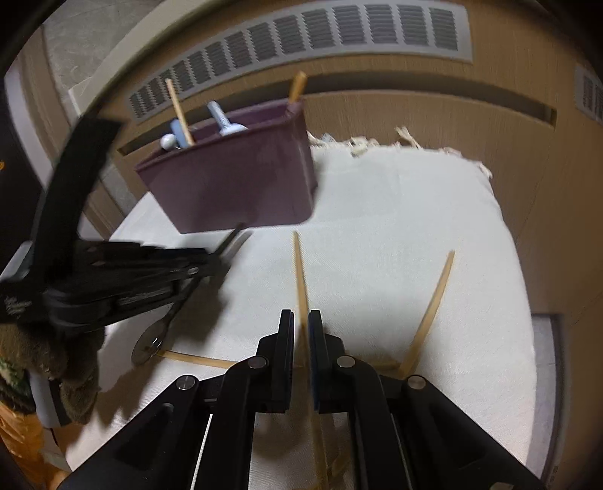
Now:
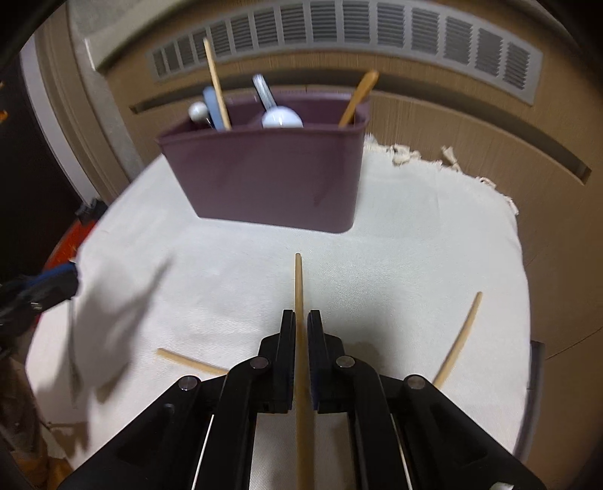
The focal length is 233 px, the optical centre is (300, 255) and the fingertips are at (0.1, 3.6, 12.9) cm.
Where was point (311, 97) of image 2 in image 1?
[257, 108]
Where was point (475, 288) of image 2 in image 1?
[446, 249]
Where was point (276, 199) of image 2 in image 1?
[238, 202]
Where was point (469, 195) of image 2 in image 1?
[432, 167]
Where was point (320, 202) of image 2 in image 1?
[275, 196]
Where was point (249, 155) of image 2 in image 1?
[207, 165]
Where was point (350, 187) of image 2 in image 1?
[299, 177]
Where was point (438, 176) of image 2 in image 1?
[399, 156]
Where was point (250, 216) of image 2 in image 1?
[221, 224]
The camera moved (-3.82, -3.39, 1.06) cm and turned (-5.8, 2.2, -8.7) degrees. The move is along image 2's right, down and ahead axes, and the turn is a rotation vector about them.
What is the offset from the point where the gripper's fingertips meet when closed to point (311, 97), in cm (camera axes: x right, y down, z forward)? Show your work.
Same point in image 1: (257, 108)
Lens distortion: too large to triangulate
Depth ≈ 18.1 cm
Right of the camera ≈ 1.1 cm
Down from the camera ≈ -14.8 cm
From the fingertips = (right, down, depth) - fingertips = (1.1, -14.8, 18.1) - (0.1, 3.6, 12.9) = (1.0, -18.4, 5.2) cm
Between the fingers? no
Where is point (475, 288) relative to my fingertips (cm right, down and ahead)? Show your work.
Same point in image 1: (446, 249)
Lens distortion: too large to triangulate
Depth ≈ 16.6 cm
Right of the camera ≈ 16.0 cm
Down from the camera ≈ 3.1 cm
From the fingertips = (right, down, depth) - fingertips = (16.0, 3.1, 16.6) - (0.1, 3.6, 12.9) = (15.9, -0.5, 3.7) cm
Between the fingers? no
